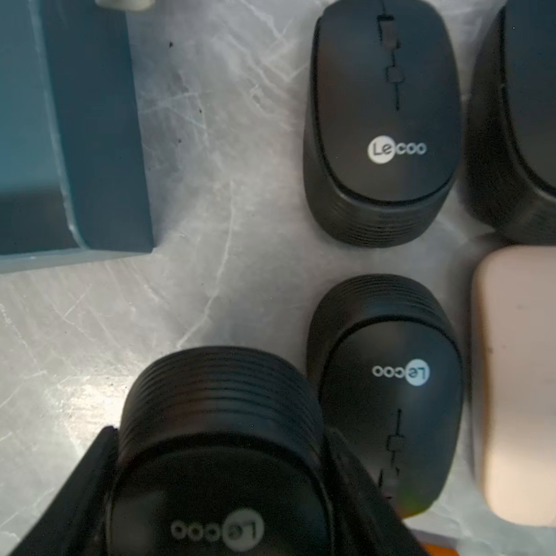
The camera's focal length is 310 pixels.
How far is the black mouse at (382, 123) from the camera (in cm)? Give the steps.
Actual size ≈ 5.7 cm
Edges: (305, 123), (460, 123)
Apparent size = 460 - 305 = 155 px
Distance = focal length · actual size / apparent size = 310 · 5.7 / 155 = 11.4 cm
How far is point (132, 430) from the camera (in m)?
0.075
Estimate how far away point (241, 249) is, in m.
0.147
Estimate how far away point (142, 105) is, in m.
0.148
